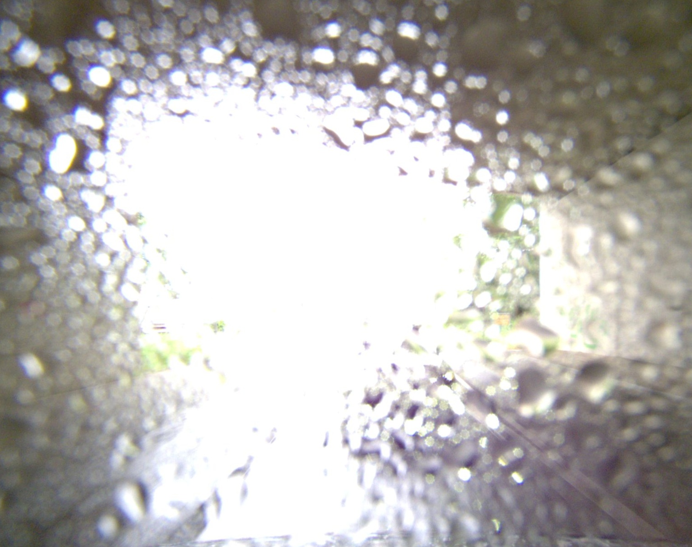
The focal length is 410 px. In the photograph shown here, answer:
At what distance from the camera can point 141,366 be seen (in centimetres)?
1294

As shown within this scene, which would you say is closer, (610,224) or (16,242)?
(16,242)

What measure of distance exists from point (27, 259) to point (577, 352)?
1695 centimetres

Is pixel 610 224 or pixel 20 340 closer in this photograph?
pixel 20 340

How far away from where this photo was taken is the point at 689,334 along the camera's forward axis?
9451 mm

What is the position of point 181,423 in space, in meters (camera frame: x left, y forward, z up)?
(2.51, 6.39, -2.35)

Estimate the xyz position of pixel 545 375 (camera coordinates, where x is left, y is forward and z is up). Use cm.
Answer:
(-569, 1096, -289)

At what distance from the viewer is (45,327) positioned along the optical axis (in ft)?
27.2

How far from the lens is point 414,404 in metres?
5.77

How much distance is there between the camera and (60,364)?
8552mm

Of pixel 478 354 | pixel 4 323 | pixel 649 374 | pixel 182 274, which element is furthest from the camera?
pixel 182 274

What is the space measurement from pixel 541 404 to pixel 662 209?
7255 mm

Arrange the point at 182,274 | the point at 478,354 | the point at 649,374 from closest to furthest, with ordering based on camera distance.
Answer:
the point at 649,374 → the point at 478,354 → the point at 182,274

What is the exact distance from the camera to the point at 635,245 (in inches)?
469

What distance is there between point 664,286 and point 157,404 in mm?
12650

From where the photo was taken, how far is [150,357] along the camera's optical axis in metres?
13.8

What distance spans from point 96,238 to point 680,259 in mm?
14152

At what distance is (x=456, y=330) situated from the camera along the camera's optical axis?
127ft

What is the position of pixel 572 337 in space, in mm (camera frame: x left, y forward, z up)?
(-9286, 15831, -2612)

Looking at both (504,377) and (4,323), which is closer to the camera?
(4,323)

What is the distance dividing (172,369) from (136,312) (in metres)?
2.52

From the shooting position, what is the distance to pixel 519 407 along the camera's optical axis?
7.19 metres

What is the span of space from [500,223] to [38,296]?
29.1 m
